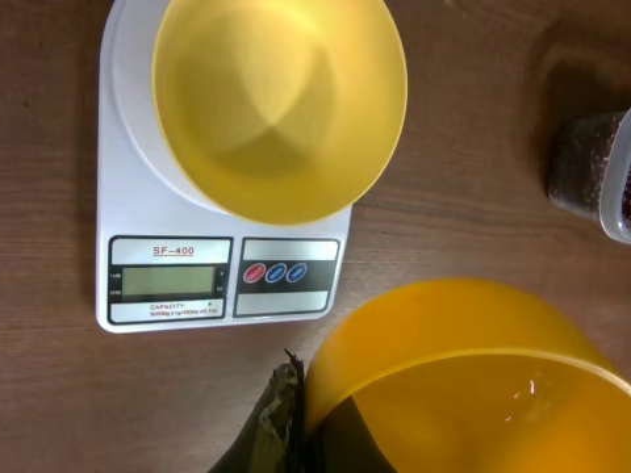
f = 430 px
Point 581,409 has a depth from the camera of 3.0 in.
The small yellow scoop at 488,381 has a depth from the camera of 3.8 in.
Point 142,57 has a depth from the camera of 7.9 in.
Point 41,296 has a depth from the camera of 9.5 in.
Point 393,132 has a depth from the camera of 8.5 in.
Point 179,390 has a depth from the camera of 11.4 in.
